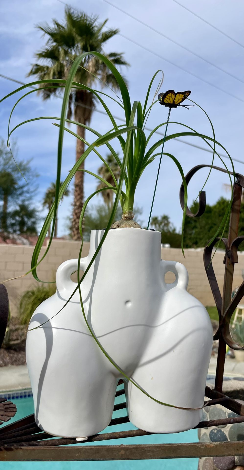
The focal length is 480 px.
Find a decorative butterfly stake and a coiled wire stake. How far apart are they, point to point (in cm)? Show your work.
Decorative butterfly stake: at (169, 103), depth ≈ 56.1 cm
Coiled wire stake: at (159, 168), depth ≈ 56.0 cm
Gap in the image plane ≈ 7.7 cm
Depth gap = 56.1 - 56.0 = 0.1 cm
Straight-line distance = √(gap in the image plane² + depth gap²) = √(7.7² + 0.1²) = 7.7 cm
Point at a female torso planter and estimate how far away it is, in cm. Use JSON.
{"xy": [125, 335], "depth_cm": 49.9}
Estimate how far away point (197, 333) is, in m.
0.50
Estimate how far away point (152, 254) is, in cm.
51.8
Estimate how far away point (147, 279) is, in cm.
51.4
